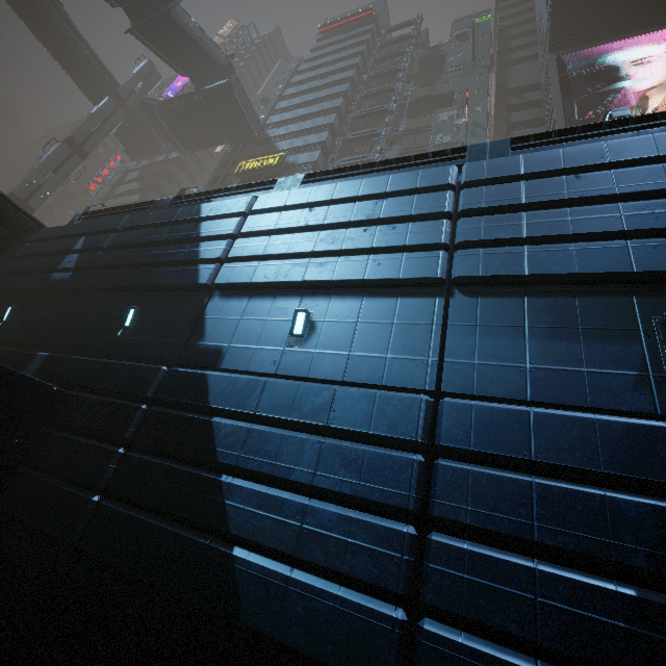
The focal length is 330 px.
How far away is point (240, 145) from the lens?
40156 mm

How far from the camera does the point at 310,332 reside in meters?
7.10

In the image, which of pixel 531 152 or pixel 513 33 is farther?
pixel 513 33

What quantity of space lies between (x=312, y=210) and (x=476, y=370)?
6.03 meters

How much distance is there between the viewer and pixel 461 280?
20.8ft

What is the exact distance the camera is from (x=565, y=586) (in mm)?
3709

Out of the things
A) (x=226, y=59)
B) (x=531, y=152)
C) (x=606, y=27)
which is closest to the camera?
(x=531, y=152)

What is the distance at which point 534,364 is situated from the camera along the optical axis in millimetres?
5254

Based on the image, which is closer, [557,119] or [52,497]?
[52,497]

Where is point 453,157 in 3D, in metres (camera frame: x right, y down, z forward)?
(3.25, -4.73, 8.99)

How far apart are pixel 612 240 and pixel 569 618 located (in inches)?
225

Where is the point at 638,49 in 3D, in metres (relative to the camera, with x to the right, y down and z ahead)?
(36.95, -34.30, 40.28)

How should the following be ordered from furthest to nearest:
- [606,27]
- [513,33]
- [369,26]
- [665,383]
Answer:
[369,26], [513,33], [606,27], [665,383]

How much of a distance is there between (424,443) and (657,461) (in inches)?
107

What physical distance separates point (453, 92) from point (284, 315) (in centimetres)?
3779

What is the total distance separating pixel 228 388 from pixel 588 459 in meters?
5.95

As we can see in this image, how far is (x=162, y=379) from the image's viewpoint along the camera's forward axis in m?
7.70

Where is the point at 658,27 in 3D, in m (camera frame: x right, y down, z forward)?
(25.18, -23.65, 25.78)

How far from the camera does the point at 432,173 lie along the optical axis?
8.19 meters

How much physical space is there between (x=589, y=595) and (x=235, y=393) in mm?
5838

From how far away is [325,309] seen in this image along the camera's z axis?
7301mm

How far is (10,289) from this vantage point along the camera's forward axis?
42.4 feet

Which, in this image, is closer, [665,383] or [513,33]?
[665,383]
